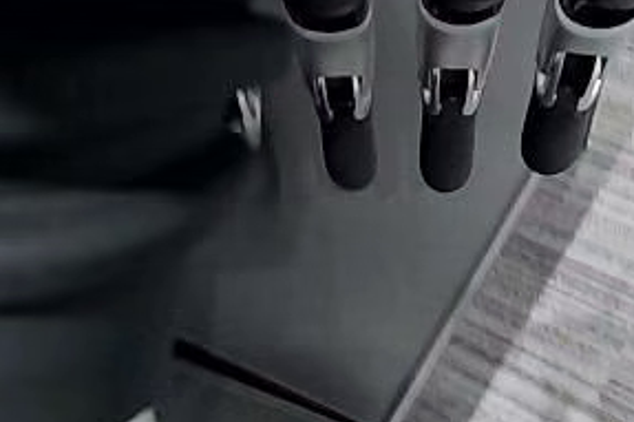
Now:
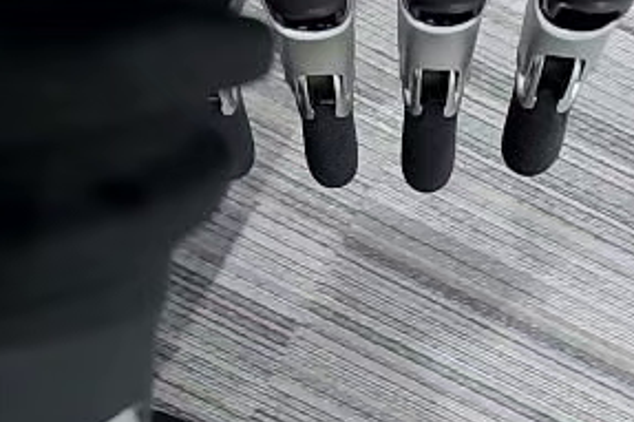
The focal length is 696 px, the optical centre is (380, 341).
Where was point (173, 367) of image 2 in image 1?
[525, 338]
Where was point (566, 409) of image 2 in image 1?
out of view
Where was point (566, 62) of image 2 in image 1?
on the gripper
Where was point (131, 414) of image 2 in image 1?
on the gripper
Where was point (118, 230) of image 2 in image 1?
on the gripper
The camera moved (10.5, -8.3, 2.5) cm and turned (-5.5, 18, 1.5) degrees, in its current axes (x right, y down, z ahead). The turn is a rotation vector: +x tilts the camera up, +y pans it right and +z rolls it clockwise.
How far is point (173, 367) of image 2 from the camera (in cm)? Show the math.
Match in image 1: (525, 338)
Lens distortion: small
Without the rotation = (525, 338) rotated by (5.5, -18, -1.5) degrees = (303, 270)
Parallax in x = 303 - 173 = 130 px
Pixels from centre = 303 - 380 = -77 px
Depth = (focal length * move right - pixels from centre * move ahead) / parallax = (696 * 10.5 - (-77) * 2.5) / 130 = (7308 - (-192.5)) / 130 = 7500.5 / 130 = 57.7 cm
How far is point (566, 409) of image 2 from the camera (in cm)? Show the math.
Match in image 1: out of view, so can't triangulate
Depth by eye: about 60.6 cm
